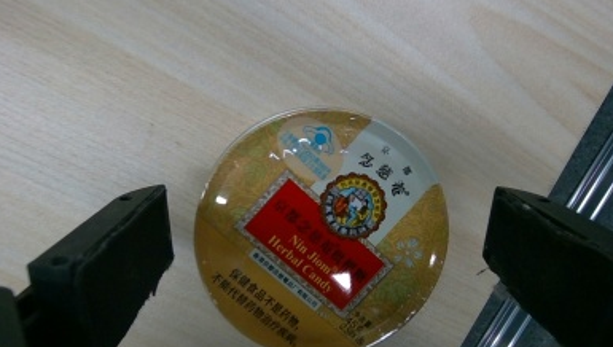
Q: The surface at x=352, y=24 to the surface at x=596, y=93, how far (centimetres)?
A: 9.0 centimetres.
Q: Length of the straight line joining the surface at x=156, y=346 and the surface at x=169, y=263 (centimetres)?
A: 4.7 centimetres.
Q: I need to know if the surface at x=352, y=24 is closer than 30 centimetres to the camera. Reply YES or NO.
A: YES.
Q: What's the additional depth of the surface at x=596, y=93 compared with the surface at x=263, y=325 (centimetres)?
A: 3.0 centimetres.
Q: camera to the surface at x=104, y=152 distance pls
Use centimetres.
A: 10.7 centimetres.
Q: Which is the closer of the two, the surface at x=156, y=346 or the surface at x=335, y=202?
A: The surface at x=335, y=202.
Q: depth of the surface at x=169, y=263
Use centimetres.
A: 8.9 centimetres.
